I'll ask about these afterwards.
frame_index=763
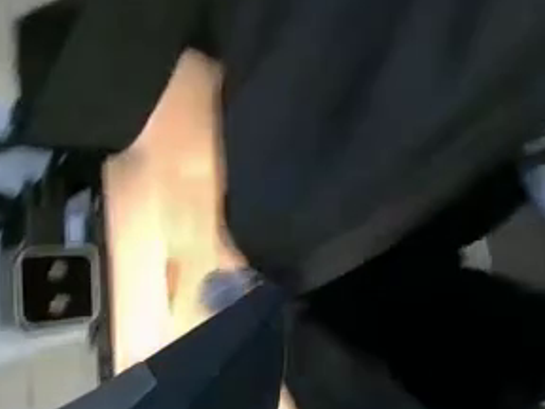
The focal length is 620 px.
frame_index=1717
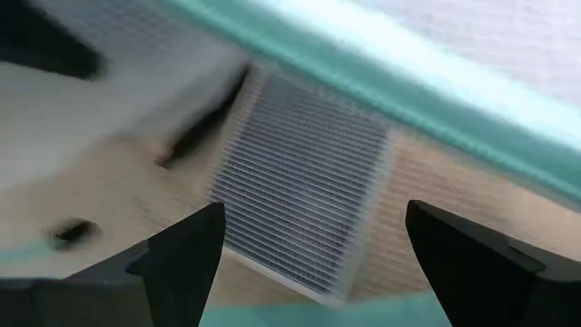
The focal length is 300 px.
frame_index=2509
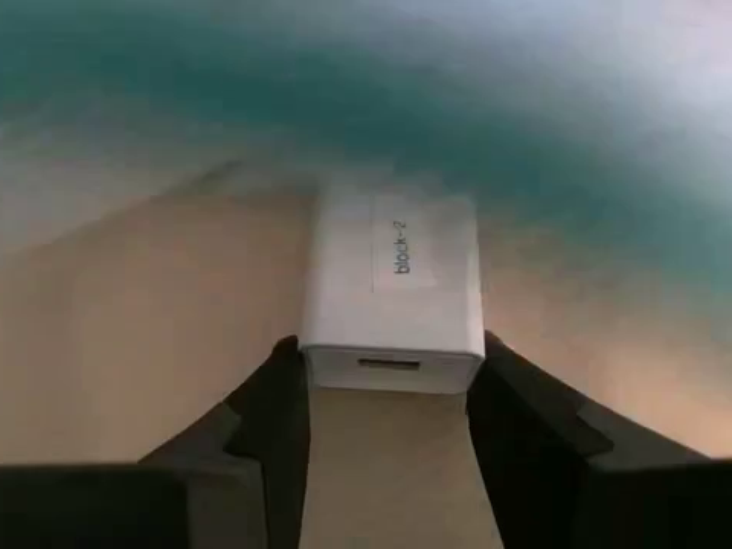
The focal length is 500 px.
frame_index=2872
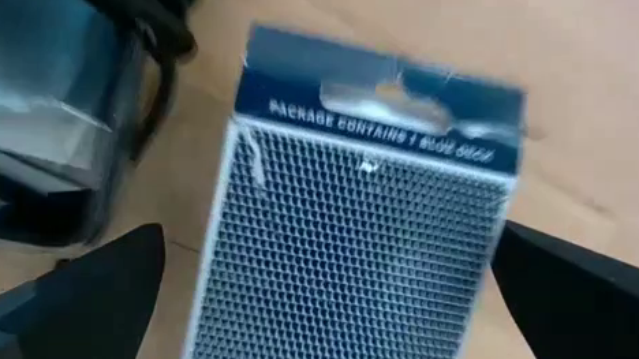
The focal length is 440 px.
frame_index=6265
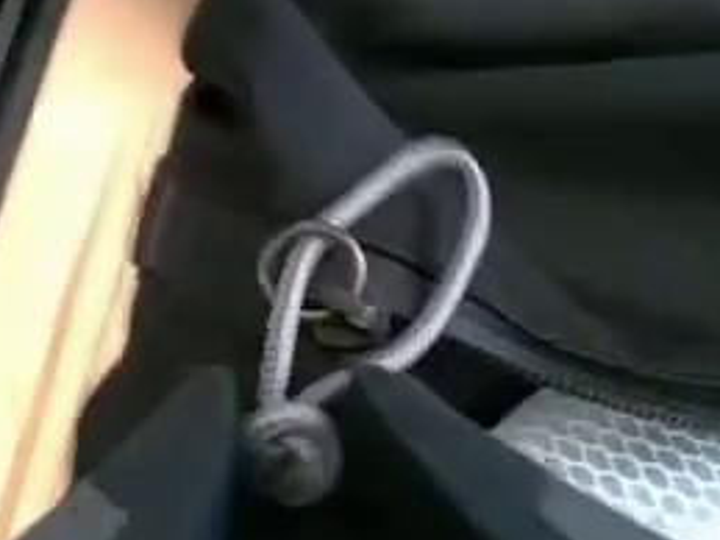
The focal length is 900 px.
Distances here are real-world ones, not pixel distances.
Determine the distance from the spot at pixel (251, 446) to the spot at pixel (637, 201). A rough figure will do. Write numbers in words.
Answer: Nine centimetres
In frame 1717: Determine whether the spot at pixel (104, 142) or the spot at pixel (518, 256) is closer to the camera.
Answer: The spot at pixel (518, 256)
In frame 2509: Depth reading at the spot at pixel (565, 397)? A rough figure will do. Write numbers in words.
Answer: Eight centimetres
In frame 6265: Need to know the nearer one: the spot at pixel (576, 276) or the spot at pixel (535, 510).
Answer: The spot at pixel (535, 510)
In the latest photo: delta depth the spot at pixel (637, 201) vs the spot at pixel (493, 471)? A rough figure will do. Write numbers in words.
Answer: Eight centimetres
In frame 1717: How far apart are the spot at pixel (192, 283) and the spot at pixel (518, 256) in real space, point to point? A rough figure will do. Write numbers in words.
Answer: Eight centimetres
